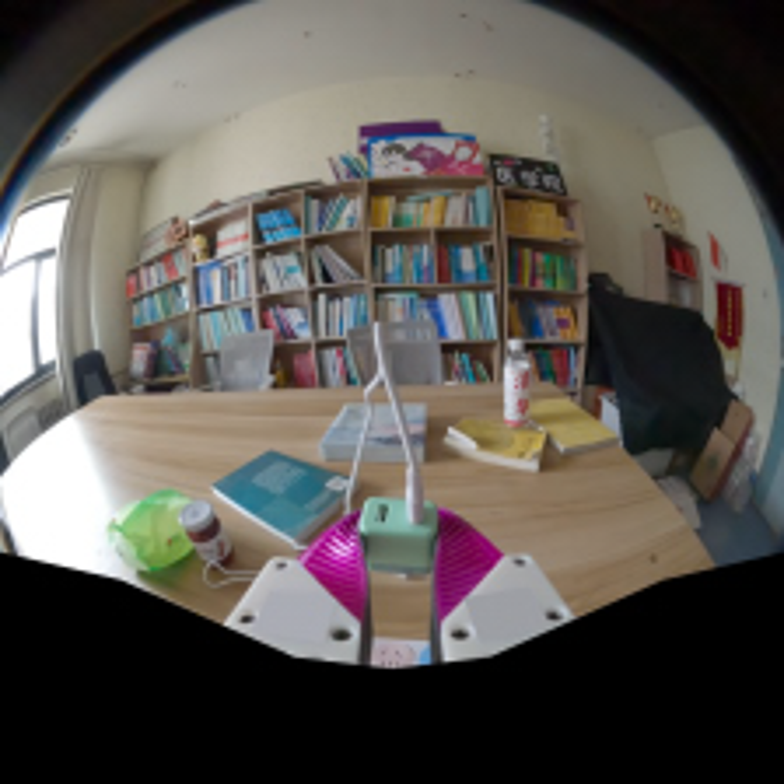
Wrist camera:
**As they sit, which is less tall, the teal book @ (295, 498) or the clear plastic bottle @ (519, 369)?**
The teal book

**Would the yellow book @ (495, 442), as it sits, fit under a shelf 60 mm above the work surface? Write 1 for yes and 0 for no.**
1

